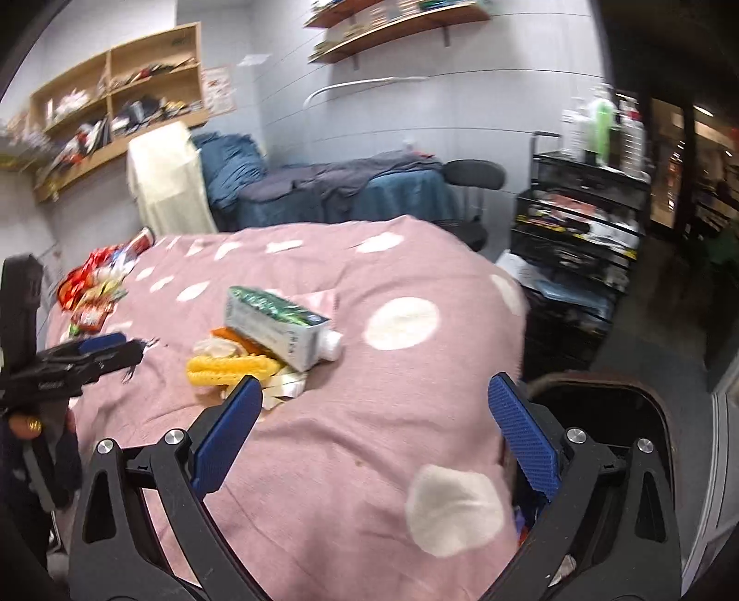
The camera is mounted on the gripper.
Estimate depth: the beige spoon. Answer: No beige spoon in view, so I can't say.
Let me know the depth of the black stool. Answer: I'd estimate 115.6 cm.
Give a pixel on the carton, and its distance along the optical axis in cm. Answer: (277, 326), 25.0 cm
